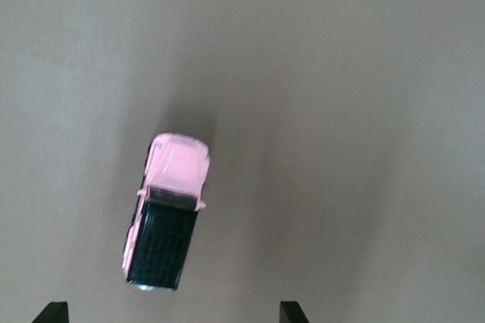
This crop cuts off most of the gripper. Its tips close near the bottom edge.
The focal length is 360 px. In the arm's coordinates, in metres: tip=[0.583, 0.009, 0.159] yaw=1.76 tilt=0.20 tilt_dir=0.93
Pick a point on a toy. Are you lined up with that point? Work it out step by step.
Toy: pixel (169, 207)
Going straight down, the gripper lands at: (163, 219)
Offset right in the image ~ 0.005 m
Offset up in the image ~ 0.009 m
Image right, in the arm's axes = (cos(yaw), sin(yaw)) = (cos(1.76), sin(1.76)) = (-0.188, 0.982)
Image up, in the arm's axes = (-sin(yaw), cos(yaw)) = (-0.982, -0.188)
Move = offset right * image right + offset up * image up = 0.005 * (-0.188, 0.982) + 0.009 * (-0.982, -0.188) = (-0.010, 0.003) m
New position = tip + move = (0.583, 0.009) + (-0.010, 0.003) = (0.573, 0.012) m
Distance to move = sqrt((-0.010)**2 + 0.003**2) = 0.010 m
Lined up (within 0.02 m)? 0.010 < 0.02, so yes
